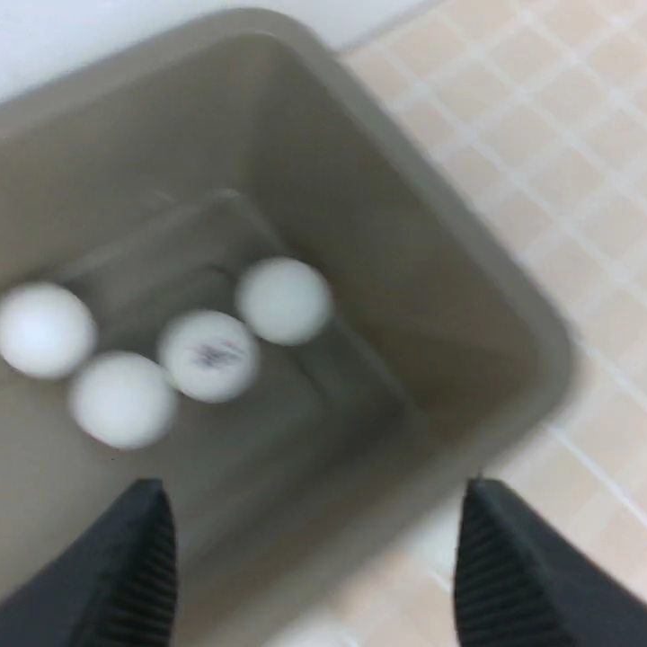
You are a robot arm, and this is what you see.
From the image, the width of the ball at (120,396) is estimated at 4.3 centimeters.
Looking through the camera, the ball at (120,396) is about 32.8 centimeters away.
